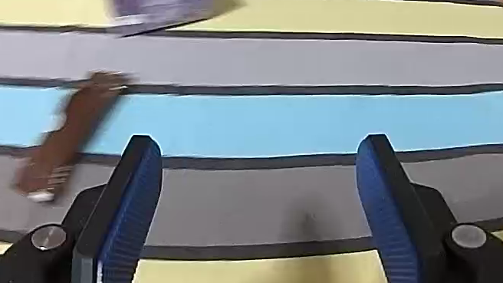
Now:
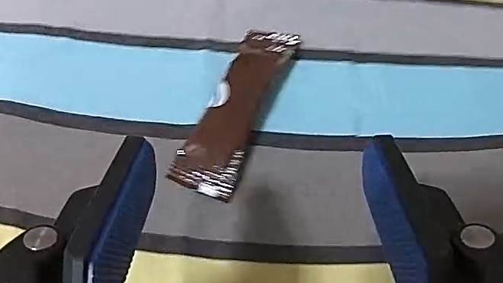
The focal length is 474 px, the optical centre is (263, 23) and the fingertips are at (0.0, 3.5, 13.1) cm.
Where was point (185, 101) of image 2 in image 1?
[33, 128]
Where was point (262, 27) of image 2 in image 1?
[107, 68]
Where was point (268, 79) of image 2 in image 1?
[97, 110]
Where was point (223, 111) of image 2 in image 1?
[58, 136]
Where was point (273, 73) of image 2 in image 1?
[101, 105]
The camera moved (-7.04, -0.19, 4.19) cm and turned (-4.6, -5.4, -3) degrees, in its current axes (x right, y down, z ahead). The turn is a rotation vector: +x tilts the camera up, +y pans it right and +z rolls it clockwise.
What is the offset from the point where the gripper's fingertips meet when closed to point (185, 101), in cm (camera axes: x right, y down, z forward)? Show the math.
Same point in image 1: (33, 128)
Lens distortion: too large to triangulate
Depth by eye ≈ 20.4 cm
Right of the camera = (x - centre x) * depth / focal length = (185 - 263) * 20.4 / 474 = -3.4 cm
Down from the camera = (y - centre y) * depth / focal length = (101 - 23) * 20.4 / 474 = 3.4 cm
Offset = (right, down, depth) - fingertips = (-3.4, 3.4, 20.4) - (0.0, 3.5, 13.1) = (-3.4, -0.1, 7.3) cm
Would closing now pinch that exact spot? no
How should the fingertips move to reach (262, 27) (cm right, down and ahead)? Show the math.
Same point in image 1: (107, 68)
Lens distortion: too large to triangulate
Depth by eye ≈ 24.2 cm
Right of the camera = (x - centre x) * depth / focal length = (262 - 263) * 24.2 / 474 = -0.1 cm
Down from the camera = (y - centre y) * depth / focal length = (27 - 23) * 24.2 / 474 = 0.2 cm
Offset = (right, down, depth) - fingertips = (-0.1, 0.2, 24.2) - (0.0, 3.5, 13.1) = (-0.1, -3.3, 11.1) cm
Would closing now pinch that exact spot? no
